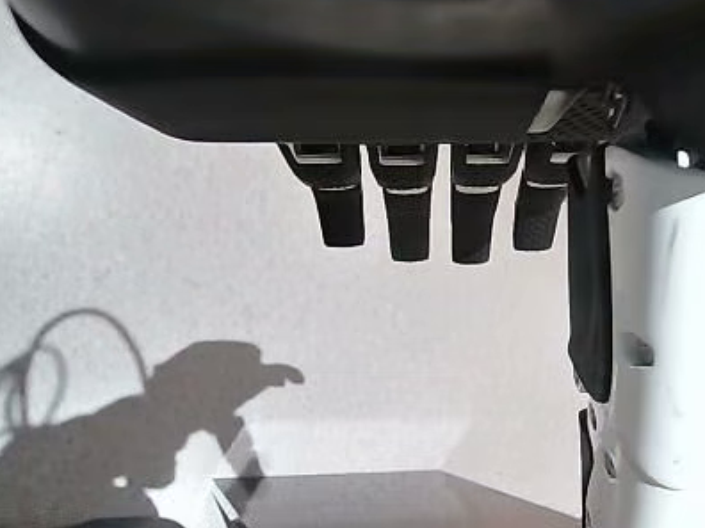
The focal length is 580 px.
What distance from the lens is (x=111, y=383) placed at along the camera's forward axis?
568 mm

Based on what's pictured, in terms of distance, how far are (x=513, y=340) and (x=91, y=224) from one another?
48.9 centimetres

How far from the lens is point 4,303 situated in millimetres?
565

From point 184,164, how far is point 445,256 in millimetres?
318

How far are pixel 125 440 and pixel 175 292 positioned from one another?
14.7 cm

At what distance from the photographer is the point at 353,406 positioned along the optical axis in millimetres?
628

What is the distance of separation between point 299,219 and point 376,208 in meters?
0.10

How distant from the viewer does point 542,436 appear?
2.261 ft

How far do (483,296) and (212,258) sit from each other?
328 mm

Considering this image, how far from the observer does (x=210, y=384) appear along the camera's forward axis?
59.3 centimetres

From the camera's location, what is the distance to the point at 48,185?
24.07 inches

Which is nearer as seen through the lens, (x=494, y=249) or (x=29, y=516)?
(x=29, y=516)

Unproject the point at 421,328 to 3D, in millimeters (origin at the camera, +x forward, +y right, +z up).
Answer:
(685, 82, -78)

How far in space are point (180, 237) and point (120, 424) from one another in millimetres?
192

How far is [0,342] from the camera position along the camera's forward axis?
0.55 metres

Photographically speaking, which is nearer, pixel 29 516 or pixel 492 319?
pixel 29 516

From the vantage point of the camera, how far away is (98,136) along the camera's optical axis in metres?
0.64

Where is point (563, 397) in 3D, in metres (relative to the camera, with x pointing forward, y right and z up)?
(0.716, 0.275, -0.176)

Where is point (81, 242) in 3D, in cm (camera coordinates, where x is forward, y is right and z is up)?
(60.2, -25.5, 1.8)

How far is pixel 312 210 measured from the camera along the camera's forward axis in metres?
0.69
